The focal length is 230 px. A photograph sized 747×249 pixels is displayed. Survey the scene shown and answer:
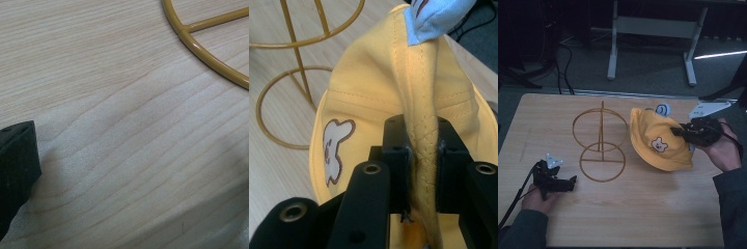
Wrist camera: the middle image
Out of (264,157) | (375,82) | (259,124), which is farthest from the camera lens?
(259,124)

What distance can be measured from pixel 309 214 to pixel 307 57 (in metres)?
0.405

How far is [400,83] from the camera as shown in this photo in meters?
0.092

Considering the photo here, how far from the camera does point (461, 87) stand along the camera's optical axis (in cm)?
12.6

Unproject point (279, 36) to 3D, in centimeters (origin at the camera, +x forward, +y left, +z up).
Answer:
(44.6, 17.8, 16.8)

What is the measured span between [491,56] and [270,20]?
1.295 m

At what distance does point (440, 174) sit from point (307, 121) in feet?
0.989

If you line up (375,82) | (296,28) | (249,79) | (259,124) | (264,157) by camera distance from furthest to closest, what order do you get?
(296,28) > (249,79) > (259,124) > (264,157) > (375,82)

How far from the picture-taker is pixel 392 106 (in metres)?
0.123

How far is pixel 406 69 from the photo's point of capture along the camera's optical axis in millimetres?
90

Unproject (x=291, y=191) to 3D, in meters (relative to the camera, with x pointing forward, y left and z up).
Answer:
(0.299, 0.104, -0.086)

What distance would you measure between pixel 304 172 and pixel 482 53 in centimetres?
139.1

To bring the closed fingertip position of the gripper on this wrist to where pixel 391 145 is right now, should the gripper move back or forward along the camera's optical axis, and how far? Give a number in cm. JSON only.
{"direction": "back", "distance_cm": 3.0}

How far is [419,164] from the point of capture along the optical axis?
85 millimetres

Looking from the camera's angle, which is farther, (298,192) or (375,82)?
(298,192)

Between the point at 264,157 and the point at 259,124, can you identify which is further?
the point at 259,124

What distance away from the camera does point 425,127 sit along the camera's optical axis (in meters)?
0.086

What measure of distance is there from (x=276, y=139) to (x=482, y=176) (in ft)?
1.038

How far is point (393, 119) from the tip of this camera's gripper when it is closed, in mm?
13

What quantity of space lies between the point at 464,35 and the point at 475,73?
117.9 cm

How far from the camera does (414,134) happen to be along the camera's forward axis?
8.8cm

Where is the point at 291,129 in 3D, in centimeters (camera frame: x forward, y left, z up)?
(34.4, 12.1, -0.8)

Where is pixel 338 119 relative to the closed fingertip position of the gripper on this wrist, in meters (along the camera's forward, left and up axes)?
(0.040, 0.041, 0.010)

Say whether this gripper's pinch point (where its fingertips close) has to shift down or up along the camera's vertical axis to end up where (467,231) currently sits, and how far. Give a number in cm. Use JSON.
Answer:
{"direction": "down", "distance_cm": 2.8}

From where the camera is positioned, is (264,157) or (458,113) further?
(264,157)

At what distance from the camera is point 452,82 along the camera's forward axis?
0.123 m

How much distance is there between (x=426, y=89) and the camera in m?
0.087
